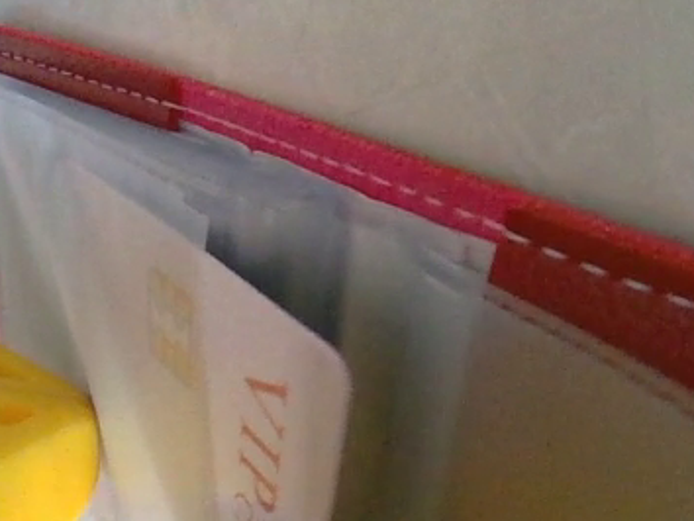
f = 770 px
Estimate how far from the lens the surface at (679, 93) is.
approximately 2.1 inches

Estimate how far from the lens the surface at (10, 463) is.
approximately 3.3 inches

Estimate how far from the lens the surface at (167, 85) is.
approximately 3.4 inches

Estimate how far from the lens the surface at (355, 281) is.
approximately 2.8 inches

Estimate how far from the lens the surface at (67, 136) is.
approximately 3.7 inches

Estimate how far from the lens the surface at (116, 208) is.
approximately 3.5 inches

